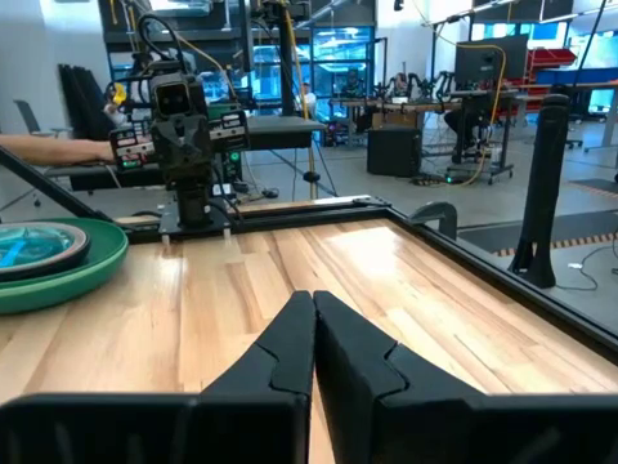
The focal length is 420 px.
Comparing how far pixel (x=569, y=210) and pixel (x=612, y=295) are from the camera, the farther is pixel (x=569, y=210).
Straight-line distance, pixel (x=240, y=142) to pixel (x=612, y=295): 239.1 centimetres.
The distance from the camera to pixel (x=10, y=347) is 41.5 centimetres.
